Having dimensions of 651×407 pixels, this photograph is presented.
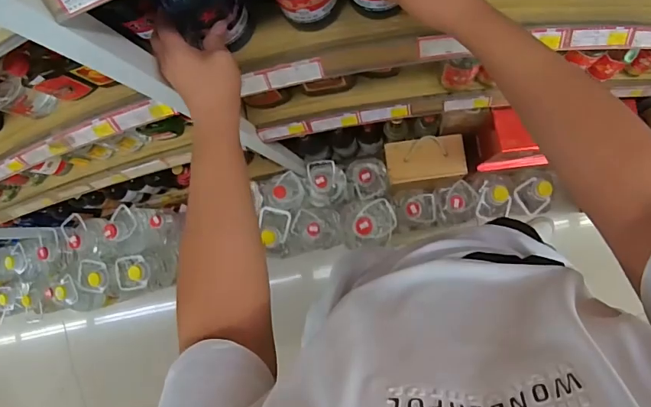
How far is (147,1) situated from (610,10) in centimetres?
55.6

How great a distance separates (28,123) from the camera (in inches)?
23.97

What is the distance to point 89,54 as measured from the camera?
1.204ft

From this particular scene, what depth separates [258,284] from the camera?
0.459 metres

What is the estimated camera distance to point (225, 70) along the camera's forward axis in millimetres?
457

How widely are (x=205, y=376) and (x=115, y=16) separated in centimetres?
40.6

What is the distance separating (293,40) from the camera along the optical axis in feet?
1.827

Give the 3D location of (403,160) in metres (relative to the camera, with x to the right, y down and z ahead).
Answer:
(0.186, -0.106, 1.128)

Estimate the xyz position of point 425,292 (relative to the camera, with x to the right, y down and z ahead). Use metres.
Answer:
(0.080, 0.071, 0.368)

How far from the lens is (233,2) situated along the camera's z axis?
47.5 centimetres

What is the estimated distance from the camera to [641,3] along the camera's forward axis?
1.618 ft

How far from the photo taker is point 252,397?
0.310 metres

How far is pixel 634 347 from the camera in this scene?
0.711ft

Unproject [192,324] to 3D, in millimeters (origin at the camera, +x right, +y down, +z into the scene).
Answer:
(-126, 110, 417)
